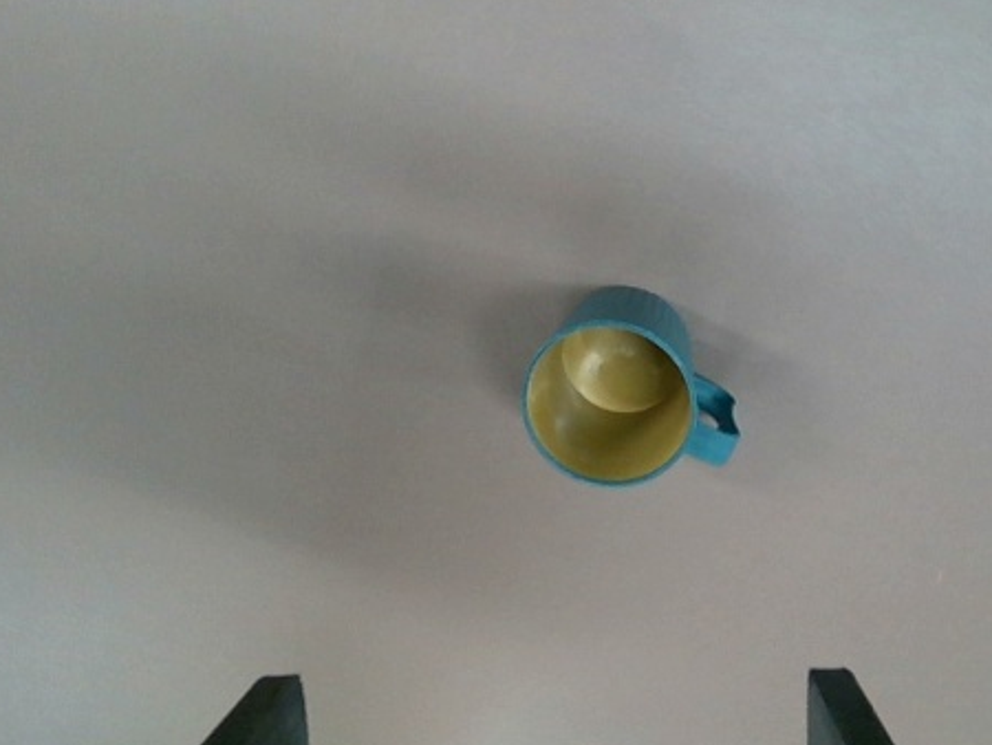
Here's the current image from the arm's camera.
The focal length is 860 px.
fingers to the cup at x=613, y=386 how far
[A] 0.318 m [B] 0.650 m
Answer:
[A]
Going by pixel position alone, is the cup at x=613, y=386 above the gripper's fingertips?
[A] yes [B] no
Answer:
[A]
